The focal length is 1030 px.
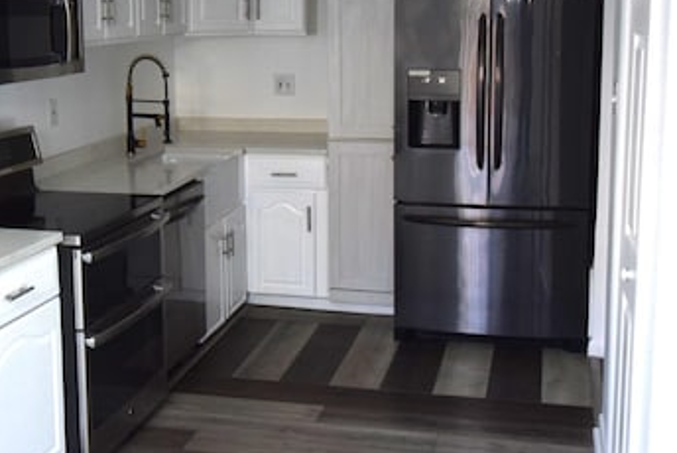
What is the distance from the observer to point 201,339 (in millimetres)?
4666

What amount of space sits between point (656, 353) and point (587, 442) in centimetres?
168

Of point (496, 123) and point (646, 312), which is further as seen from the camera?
point (496, 123)

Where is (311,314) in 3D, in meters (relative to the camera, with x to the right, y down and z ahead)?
(-0.14, 0.45, 5.34)

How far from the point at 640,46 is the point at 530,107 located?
1822 millimetres

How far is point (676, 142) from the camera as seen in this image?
214 cm

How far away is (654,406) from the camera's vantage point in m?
2.28

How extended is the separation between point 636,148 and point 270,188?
2637 mm

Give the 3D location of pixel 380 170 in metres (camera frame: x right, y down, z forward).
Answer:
(0.21, -0.28, 5.08)

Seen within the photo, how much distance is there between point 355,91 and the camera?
503 centimetres

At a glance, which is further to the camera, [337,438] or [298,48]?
[298,48]

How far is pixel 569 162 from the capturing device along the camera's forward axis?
4596 mm

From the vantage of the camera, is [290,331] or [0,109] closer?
[0,109]

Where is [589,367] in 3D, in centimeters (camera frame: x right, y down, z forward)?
(109, 61, 463)

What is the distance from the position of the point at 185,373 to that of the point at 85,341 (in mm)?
1156

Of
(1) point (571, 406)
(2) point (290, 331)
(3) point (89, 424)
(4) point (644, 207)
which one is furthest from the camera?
(2) point (290, 331)

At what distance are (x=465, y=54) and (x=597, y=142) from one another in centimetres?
70

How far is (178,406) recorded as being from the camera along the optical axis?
4102 mm

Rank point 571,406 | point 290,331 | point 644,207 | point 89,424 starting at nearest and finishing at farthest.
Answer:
point 644,207 → point 89,424 → point 571,406 → point 290,331

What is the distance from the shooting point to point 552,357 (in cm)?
475

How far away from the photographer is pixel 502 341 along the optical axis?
4916mm

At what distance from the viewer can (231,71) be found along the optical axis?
18.9ft

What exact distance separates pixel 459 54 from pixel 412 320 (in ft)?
4.13
